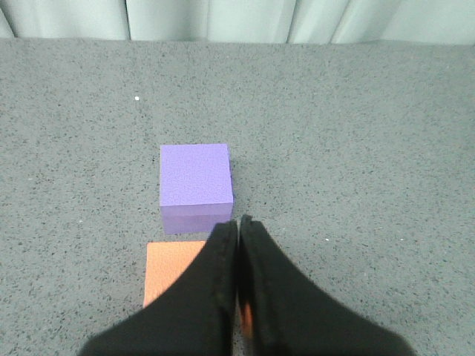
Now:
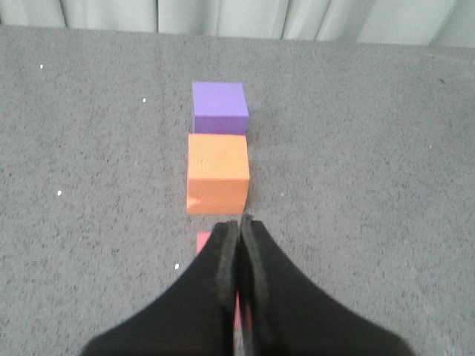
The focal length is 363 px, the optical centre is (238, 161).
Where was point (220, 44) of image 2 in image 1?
[209, 55]
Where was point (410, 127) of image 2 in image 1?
[446, 178]
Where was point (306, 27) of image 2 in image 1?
[319, 30]
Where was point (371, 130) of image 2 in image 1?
[397, 184]
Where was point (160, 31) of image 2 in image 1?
[133, 38]
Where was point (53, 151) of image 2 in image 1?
out of view
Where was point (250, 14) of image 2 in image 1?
[247, 16]
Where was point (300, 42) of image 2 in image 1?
[310, 48]
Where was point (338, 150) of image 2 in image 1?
[354, 220]
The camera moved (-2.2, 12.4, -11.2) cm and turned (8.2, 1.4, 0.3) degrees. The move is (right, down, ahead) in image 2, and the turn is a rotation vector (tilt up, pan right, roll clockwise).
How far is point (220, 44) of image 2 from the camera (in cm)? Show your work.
Match in image 1: (209, 55)
Lens distortion: small
Without the rotation = (209, 55) rotated by (-8.2, -1.4, -0.3) degrees = (201, 109)
Disparity in y = 109 - 44 = 65 px
Pixels from centre = 109 - 161 = -52 px
Depth = (focal length * move down - pixels from centre * move ahead) / disparity = (363 * 12.4 - (-52) * (-11.2)) / 65 = (4501.2 - 582.4) / 65 = 3918.8 / 65 = 60.3 cm
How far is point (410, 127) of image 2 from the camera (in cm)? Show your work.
Match in image 1: (446, 178)
Lens distortion: small
Without the rotation = (446, 178) rotated by (-8.2, -1.4, -0.3) degrees = (438, 229)
Disparity in y = 229 - 127 = 102 px
Pixels from centre = 229 - 161 = 68 px
Depth = (focal length * move down - pixels from centre * move ahead) / disparity = (363 * 12.4 - 68 * (-11.2)) / 102 = (4501.2 - (-761.6)) / 102 = 5262.8 / 102 = 51.6 cm
